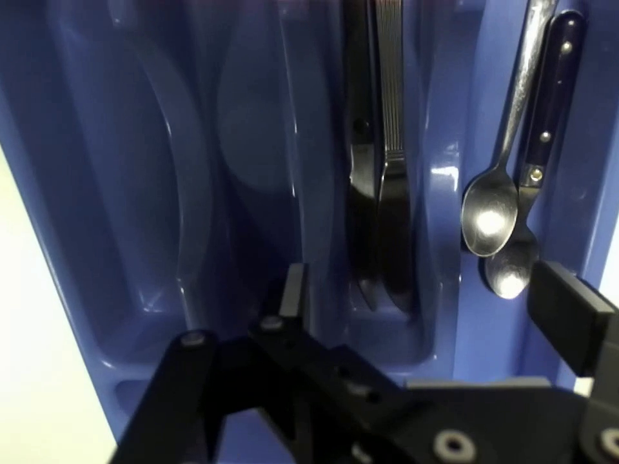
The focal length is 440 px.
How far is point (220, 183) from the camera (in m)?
0.252
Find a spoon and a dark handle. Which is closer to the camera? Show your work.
Spoon: at (491, 207), depth ~ 24.0 cm
Dark handle: at (565, 36), depth ~ 20.1 cm
Compare the depths: 20.1 < 24.0
Answer: dark handle
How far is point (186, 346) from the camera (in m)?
0.107
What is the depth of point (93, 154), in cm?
24.7
